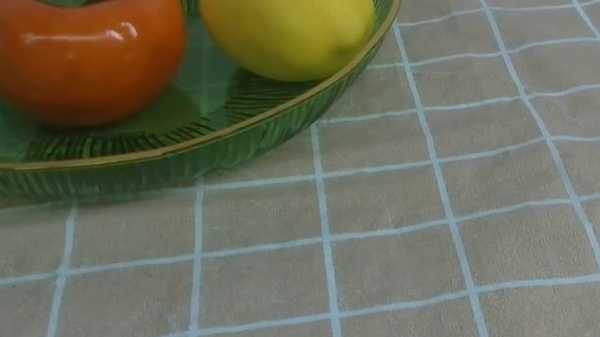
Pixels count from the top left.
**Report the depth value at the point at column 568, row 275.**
Estimated at 29.1 centimeters.

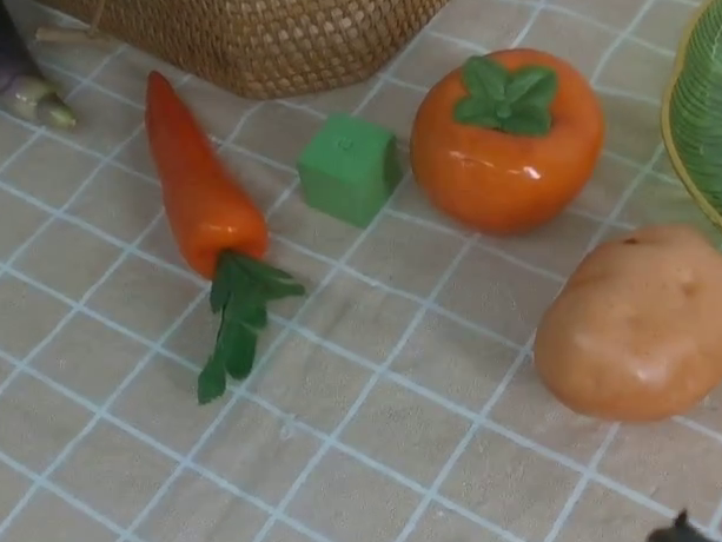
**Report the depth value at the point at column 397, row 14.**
Estimated at 55.7 centimeters.

